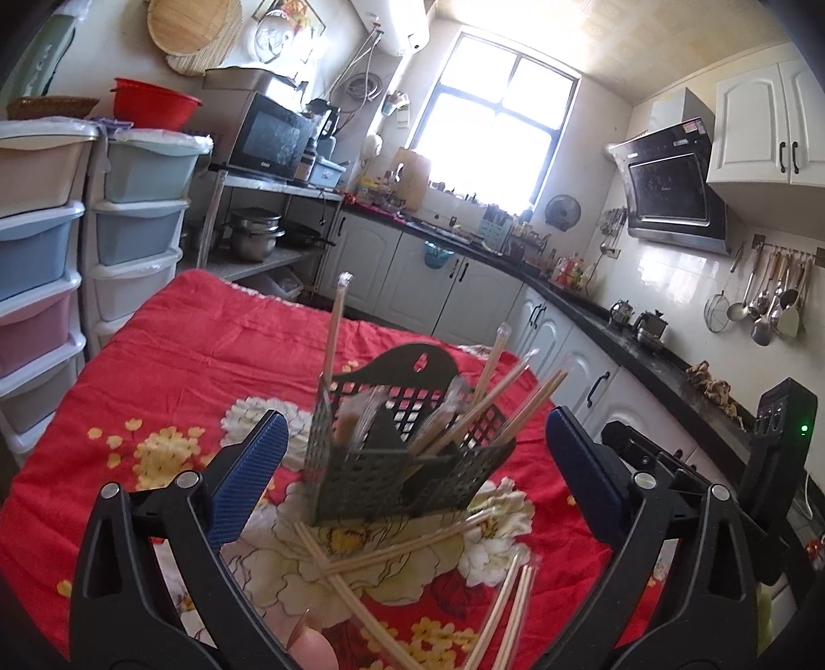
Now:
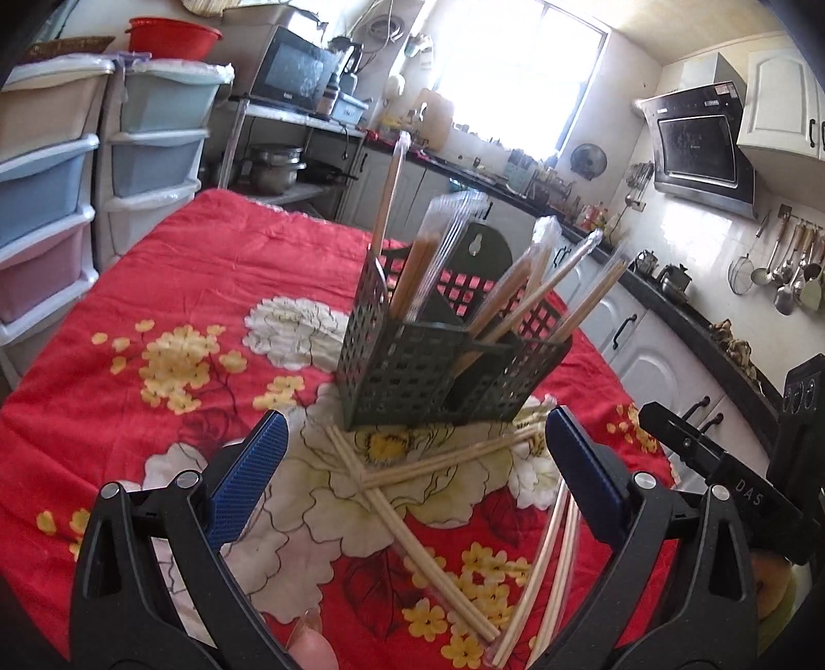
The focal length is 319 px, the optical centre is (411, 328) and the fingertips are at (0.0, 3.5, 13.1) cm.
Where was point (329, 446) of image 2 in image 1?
[296, 539]
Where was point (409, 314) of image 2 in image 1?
[351, 446]
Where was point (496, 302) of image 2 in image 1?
[438, 423]
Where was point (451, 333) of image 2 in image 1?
[393, 455]
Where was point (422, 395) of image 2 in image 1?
[375, 497]
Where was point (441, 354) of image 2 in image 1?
[386, 469]
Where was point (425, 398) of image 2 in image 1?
[378, 499]
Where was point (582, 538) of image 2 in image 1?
[532, 608]
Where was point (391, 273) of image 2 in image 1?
[342, 394]
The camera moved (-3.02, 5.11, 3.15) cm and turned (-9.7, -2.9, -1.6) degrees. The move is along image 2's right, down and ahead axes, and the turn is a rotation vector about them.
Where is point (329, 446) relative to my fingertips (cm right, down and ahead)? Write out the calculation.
Same point in image 1: (296, 539)
Lens distortion: too large to triangulate
Depth ≈ 20.8 cm
Right of the camera ≈ -5.8 cm
Down from the camera ≈ 8.3 cm
Offset = (right, down, depth) - fingertips = (-5.8, 8.3, 20.8) - (0.0, 3.5, 13.1) = (-5.8, 4.8, 7.7) cm
Would closing now pinch that exact spot? no
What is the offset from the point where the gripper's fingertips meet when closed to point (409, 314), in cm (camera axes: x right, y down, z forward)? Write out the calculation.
Same point in image 1: (351, 446)
Lens distortion: too large to triangulate
Depth ≈ 18.3 cm
Right of the camera = (x - centre x) * depth / focal length = (409 - 411) * 18.3 / 319 = -0.1 cm
Down from the camera = (y - centre y) * depth / focal length = (314 - 328) * 18.3 / 319 = -0.8 cm
Offset = (right, down, depth) - fingertips = (-0.1, -0.8, 18.3) - (0.0, 3.5, 13.1) = (-0.1, -4.3, 5.2) cm
Would closing now pinch that exact spot? no
